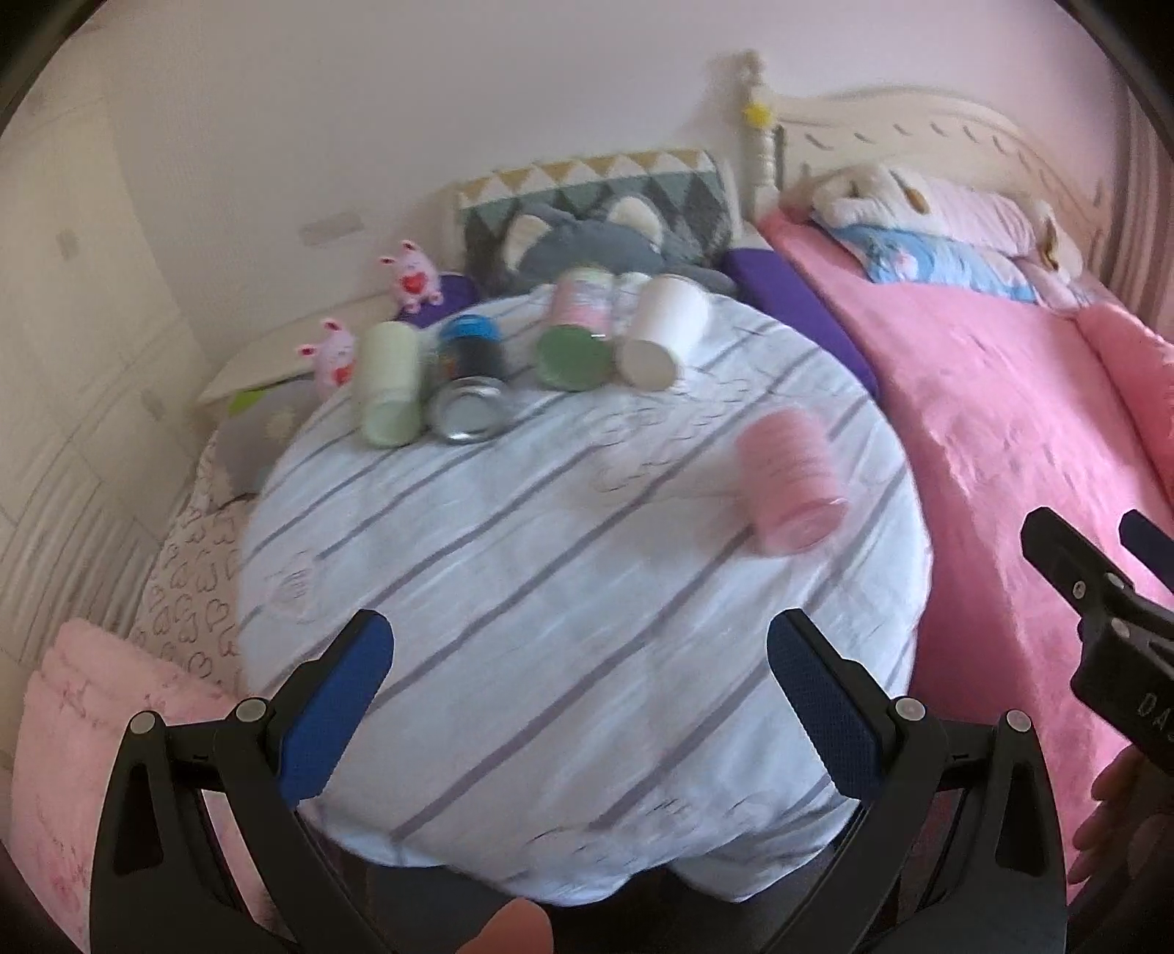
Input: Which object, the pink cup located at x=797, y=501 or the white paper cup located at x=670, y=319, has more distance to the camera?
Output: The white paper cup
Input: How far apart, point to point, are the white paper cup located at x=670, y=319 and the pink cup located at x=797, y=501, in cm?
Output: 19.2 centimetres
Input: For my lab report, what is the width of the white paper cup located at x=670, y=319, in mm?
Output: 55 millimetres
